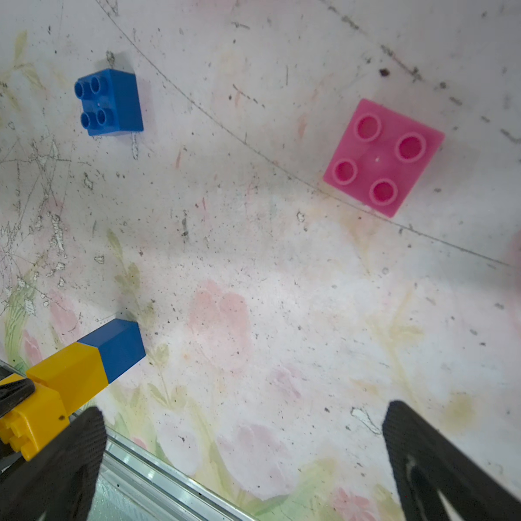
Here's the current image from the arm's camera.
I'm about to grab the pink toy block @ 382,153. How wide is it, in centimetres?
3.1
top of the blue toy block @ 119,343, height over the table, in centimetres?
3.5
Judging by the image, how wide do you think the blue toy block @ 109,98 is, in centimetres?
3.7
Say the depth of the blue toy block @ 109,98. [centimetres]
17.3
